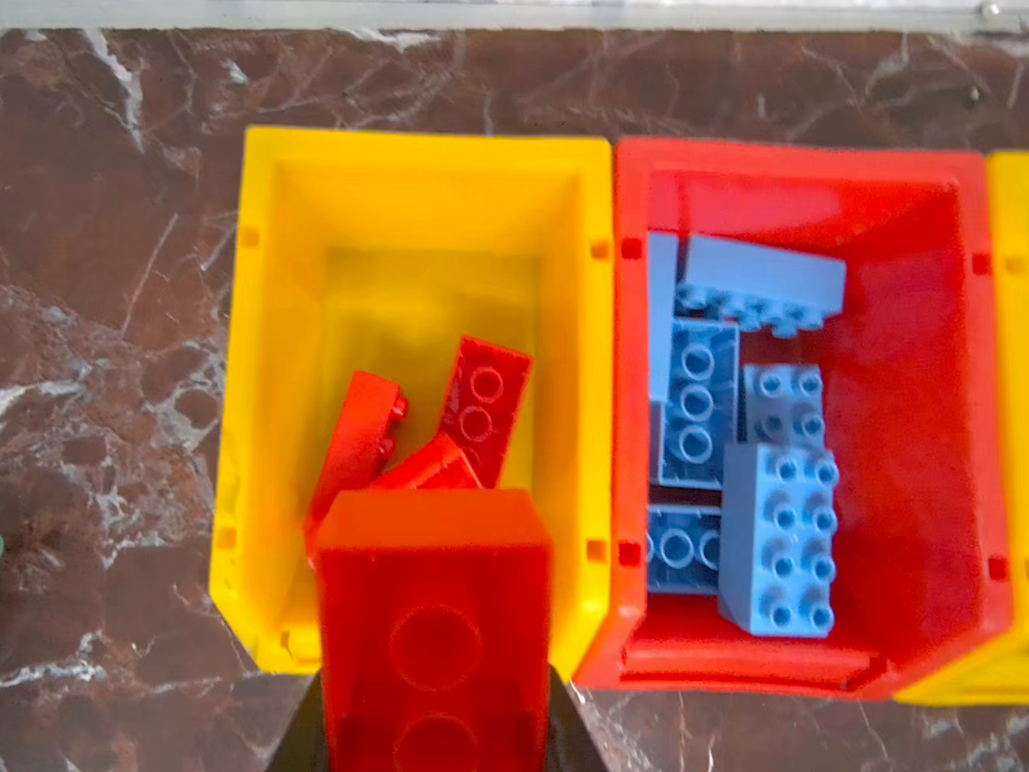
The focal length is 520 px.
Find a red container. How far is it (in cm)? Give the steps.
Pixel: (890, 211)
Edge pixels: (790, 694), (815, 150)
Span in the image = sqrt((815 - 790)^2 + (694 - 150)^2) = 545 px
Real span ≈ 18.4 cm
Depth = focal length * real span / span in the image = 520 * 18.4 / 545 = 17.6 cm
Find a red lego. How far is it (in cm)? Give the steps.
Pixel: (434, 565)
Edge pixels: (323, 678), (548, 678)
Span in the image = 548 - 323 = 225 px
Real span ≈ 2.8 cm
Depth = focal length * real span / span in the image = 520 * 2.8 / 225 = 6.5 cm
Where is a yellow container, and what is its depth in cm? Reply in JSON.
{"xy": [407, 240], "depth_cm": 23.4}
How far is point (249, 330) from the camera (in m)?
0.164
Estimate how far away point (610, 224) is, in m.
0.167
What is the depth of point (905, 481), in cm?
18.5
